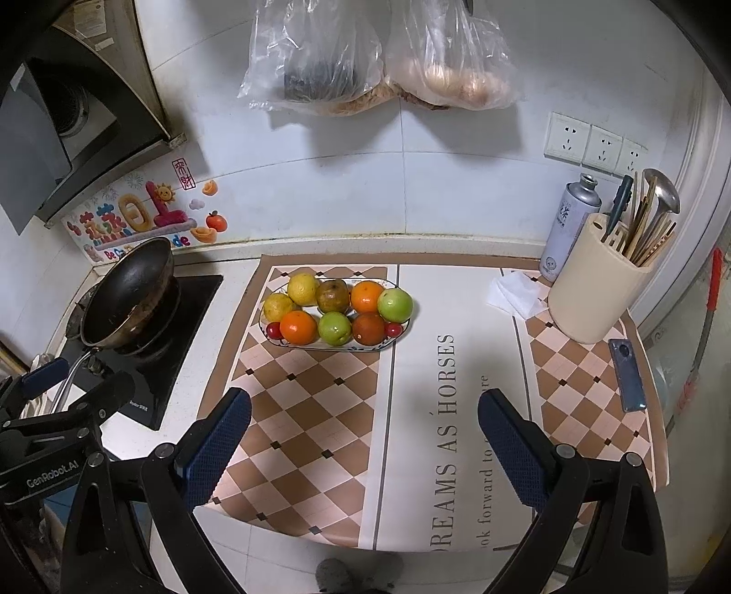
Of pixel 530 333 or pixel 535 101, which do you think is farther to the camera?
pixel 530 333

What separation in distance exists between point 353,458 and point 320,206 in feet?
1.56

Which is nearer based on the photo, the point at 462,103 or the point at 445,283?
the point at 462,103

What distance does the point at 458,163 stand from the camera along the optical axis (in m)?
0.44

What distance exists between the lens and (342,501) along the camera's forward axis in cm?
33.0

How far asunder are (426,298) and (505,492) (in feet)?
1.23

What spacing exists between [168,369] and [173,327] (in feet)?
0.38

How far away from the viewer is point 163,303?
0.48 meters

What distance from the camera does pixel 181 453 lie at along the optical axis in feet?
0.22

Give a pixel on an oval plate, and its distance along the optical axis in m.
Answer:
[365,348], 0.466 m

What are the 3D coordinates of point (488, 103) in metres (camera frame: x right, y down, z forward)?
(0.164, -0.269, 0.267)

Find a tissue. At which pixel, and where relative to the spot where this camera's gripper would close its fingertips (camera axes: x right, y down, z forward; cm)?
(516,292), offset (30.4, -7.2, 37.4)

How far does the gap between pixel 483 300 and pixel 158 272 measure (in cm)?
73.8

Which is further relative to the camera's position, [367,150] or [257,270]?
[257,270]

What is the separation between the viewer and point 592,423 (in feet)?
1.09

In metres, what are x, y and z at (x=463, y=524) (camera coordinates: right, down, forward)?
(0.137, 0.293, 0.286)

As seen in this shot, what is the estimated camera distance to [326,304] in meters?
0.48

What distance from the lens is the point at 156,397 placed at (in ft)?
1.47

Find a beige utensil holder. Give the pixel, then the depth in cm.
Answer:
(594, 297), 35.4 cm

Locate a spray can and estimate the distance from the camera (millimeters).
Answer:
(567,224), 415 millimeters

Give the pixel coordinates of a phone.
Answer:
(628, 374)

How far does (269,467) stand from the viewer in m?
0.37
